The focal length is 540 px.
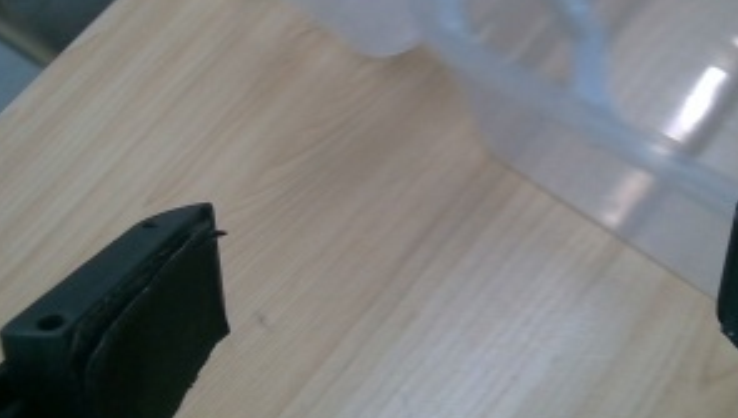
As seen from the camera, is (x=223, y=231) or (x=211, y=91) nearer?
(x=223, y=231)

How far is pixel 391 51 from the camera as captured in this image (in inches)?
12.61

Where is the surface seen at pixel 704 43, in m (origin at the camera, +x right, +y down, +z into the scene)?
(0.166, -0.082, 0.253)

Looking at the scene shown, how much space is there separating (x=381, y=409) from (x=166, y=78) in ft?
0.881

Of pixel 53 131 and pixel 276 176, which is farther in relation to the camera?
pixel 53 131

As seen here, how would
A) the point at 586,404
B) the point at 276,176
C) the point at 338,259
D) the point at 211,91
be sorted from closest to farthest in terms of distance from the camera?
the point at 586,404 < the point at 338,259 < the point at 276,176 < the point at 211,91

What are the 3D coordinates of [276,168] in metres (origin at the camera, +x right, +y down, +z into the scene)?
(-0.053, -0.023, 0.318)

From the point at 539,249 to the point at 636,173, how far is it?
0.057m

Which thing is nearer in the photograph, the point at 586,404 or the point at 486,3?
the point at 586,404

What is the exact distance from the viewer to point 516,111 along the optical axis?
0.276 metres

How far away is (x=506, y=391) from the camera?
22.9cm

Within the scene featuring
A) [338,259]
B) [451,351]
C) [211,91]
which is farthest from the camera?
[211,91]

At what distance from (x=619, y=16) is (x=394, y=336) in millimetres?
203

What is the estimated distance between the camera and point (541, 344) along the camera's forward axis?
230mm

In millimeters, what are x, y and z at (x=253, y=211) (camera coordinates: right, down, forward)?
(-64, 1, 313)

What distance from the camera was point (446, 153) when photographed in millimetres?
281

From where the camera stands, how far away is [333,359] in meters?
0.263

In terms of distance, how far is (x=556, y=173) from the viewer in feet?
0.840

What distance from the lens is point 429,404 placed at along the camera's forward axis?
23.9cm

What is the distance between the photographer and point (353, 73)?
32.4 centimetres

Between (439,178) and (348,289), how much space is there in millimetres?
72

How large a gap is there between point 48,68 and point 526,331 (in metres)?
0.410

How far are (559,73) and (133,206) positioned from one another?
0.868ft
